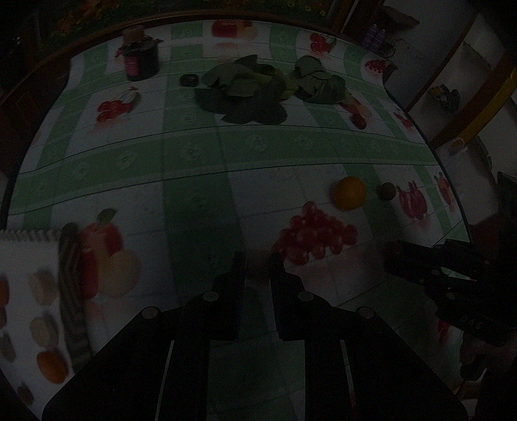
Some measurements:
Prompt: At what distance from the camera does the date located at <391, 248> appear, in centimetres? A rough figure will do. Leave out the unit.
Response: 14

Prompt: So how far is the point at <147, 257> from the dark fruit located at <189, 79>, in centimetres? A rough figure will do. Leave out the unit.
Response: 23

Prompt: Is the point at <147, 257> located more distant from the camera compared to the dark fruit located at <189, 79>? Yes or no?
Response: no

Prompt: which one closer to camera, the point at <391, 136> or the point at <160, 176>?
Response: point at <160, 176>

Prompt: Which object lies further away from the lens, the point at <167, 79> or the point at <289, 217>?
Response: point at <167, 79>

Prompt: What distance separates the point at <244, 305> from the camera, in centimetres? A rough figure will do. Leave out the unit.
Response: 14

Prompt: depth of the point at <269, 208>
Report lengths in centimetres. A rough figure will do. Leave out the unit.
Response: 17

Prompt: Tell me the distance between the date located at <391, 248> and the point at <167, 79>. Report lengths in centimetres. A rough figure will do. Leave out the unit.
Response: 35

